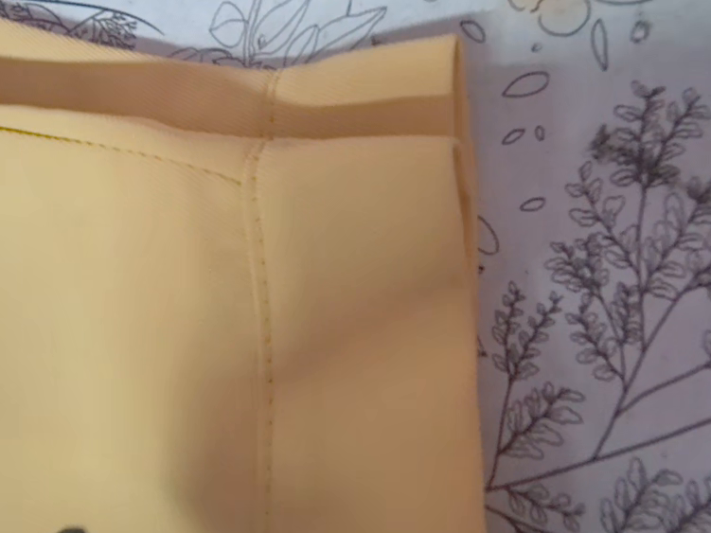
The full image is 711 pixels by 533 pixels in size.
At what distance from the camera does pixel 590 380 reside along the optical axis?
0.12 meters

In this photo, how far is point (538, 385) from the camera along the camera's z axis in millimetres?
118

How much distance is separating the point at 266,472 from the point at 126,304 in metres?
0.04

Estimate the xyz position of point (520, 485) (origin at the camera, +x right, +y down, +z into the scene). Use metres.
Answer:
(0.031, 0.037, 0.120)

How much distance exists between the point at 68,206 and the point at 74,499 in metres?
0.05

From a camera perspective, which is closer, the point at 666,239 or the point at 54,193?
the point at 666,239

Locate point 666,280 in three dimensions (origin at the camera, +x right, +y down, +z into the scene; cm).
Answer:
(5.5, 0.2, 10.9)

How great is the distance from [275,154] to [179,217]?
0.076 feet

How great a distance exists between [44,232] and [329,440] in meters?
0.07

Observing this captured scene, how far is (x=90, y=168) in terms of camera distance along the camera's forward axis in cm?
13.1

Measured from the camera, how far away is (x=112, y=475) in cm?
13.1

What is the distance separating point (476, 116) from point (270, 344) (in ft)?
0.18

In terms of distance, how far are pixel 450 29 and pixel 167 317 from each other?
0.249ft

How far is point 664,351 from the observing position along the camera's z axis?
11.0 centimetres

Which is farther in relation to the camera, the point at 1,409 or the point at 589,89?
the point at 1,409

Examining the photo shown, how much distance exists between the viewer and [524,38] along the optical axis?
0.12m

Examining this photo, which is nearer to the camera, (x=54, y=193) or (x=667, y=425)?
(x=667, y=425)

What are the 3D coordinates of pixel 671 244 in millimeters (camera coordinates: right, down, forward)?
(56, -4, 109)

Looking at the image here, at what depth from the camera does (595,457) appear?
0.12m

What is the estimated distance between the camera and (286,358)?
118 mm

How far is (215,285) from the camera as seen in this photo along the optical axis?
0.399ft
